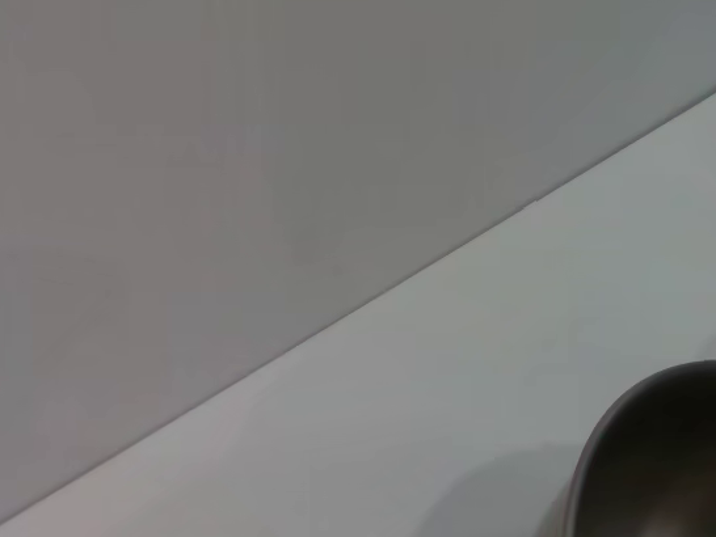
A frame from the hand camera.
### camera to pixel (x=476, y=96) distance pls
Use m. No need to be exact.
Roughly 0.43 m from the viewpoint.

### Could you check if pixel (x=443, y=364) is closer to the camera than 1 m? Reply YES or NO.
YES

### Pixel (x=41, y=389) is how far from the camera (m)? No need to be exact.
Its depth is about 0.34 m.

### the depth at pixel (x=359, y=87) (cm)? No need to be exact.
Estimated at 36 cm.

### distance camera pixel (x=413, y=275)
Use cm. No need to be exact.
50 cm.

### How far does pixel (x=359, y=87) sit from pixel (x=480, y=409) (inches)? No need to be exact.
That's roughly 7 in.

